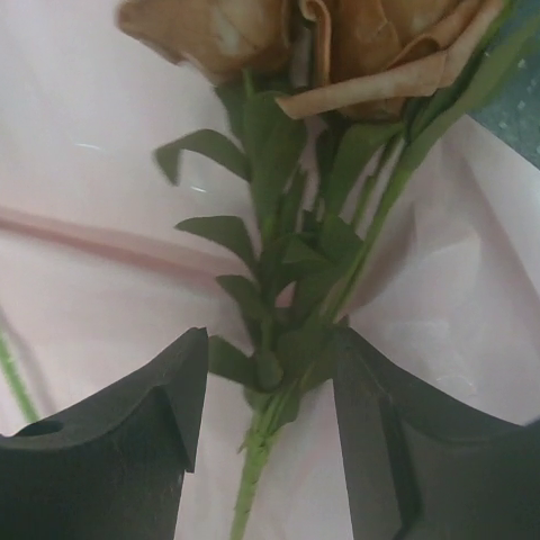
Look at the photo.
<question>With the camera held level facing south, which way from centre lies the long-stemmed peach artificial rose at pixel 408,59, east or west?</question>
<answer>west</answer>
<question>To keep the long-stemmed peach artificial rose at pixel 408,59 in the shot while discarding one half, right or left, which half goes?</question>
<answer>left</answer>
